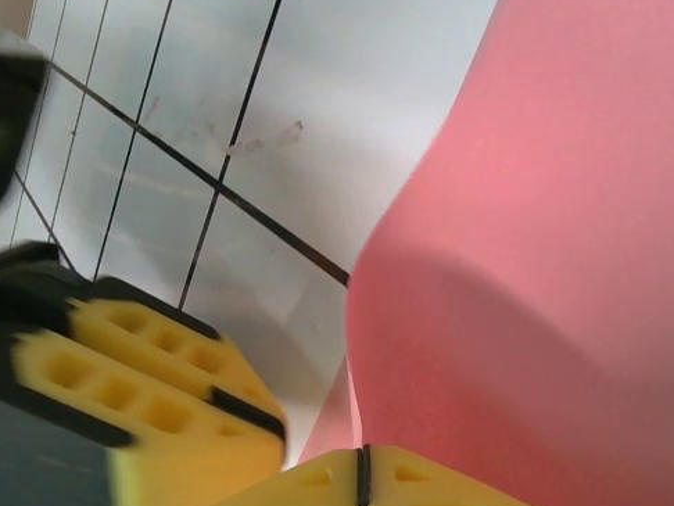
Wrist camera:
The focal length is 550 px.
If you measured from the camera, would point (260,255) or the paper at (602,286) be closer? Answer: the paper at (602,286)
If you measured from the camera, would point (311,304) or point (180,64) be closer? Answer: point (311,304)
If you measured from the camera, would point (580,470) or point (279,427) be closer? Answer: point (580,470)
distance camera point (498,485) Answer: 114 mm
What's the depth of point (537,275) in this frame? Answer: 114 mm
